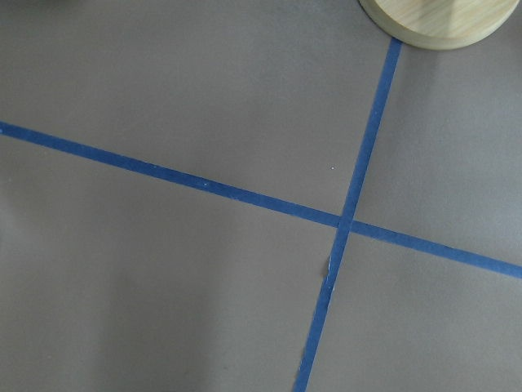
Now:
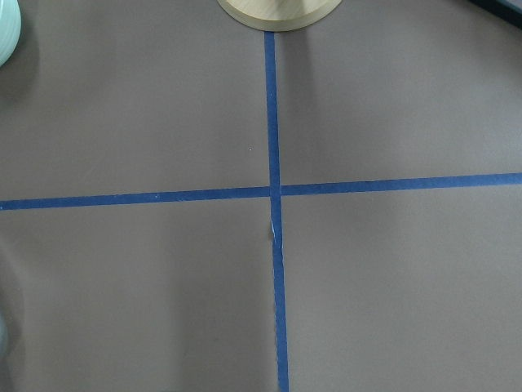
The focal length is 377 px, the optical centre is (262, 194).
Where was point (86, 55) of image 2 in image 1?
[174, 19]
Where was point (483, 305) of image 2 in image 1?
out of view
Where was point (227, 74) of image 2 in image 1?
[335, 79]
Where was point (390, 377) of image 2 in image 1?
out of view
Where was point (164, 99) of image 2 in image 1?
[256, 90]
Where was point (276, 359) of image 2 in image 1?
out of view
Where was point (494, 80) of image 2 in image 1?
out of view
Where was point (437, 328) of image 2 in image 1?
out of view
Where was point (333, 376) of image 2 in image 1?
out of view
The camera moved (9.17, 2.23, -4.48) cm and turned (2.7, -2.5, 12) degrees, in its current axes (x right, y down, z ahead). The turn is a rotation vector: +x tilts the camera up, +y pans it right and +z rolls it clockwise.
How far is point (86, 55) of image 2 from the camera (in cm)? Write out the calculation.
In image 1: (174, 19)
Lens distortion: small
Without the rotation = (174, 19) rotated by (-2.7, 2.5, -12) degrees = (161, 61)
Disparity in x = 161 - 86 = 75 px
Pixels from centre = 161 - 262 = -101 px
Depth = (focal length * move right - pixels from centre * move ahead) / disparity = (377 * 9.17 - (-101) * (-4.48)) / 75 = (3457.09 - 452.48) / 75 = 3004.61 / 75 = 40.1 cm
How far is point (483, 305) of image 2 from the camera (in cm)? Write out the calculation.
In image 1: out of view, so can't triangulate
Depth by eye ≈ 33.9 cm
